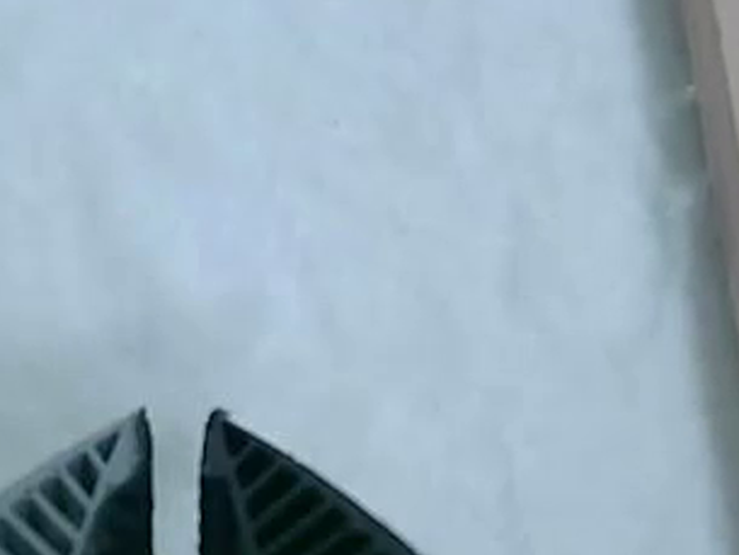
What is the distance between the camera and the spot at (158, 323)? It's roughly 14.3 centimetres from the lens.
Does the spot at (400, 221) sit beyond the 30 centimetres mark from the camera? no
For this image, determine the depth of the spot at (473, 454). Estimated at 14.6 centimetres.
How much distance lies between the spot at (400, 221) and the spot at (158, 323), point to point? It comes to 3.5 centimetres.
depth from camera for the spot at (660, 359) Close to 14.9 centimetres.
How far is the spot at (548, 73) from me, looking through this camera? Somewhere near 15.1 centimetres.
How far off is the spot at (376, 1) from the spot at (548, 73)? Roughly 2.5 centimetres.
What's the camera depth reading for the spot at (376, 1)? It's roughly 14.9 centimetres from the lens.
